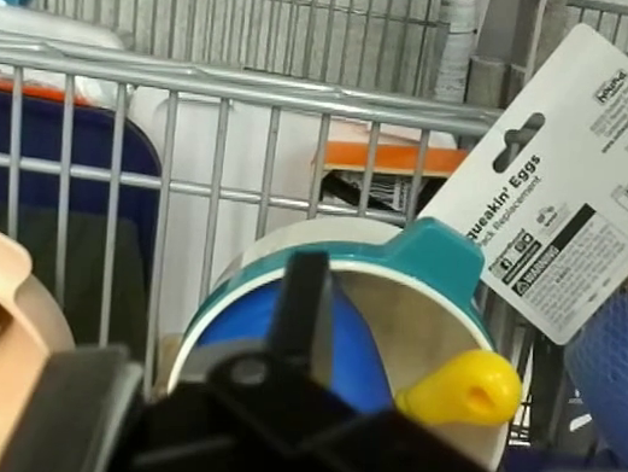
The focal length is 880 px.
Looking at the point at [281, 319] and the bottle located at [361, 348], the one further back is the bottle located at [361, 348].
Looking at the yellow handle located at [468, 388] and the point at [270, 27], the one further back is the point at [270, 27].
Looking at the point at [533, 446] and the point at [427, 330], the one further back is the point at [533, 446].
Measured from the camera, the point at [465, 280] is 311 mm away.
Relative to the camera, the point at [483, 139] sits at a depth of 338 mm.
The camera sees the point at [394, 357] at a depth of 350 mm.
